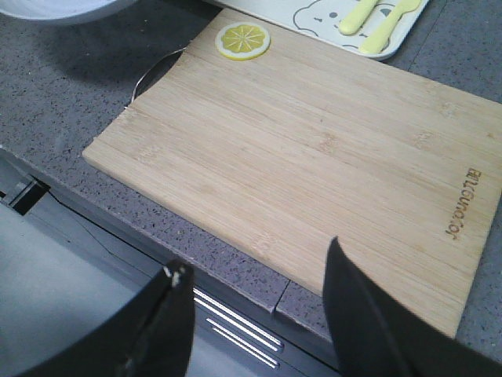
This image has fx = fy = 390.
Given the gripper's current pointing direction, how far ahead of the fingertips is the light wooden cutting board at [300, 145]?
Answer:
9.3 in
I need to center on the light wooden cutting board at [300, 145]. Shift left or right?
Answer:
right
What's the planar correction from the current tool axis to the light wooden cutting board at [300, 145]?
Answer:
1.6 in right, 0.9 in down
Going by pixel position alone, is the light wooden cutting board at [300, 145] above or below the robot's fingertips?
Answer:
above
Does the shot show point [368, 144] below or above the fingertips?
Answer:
above
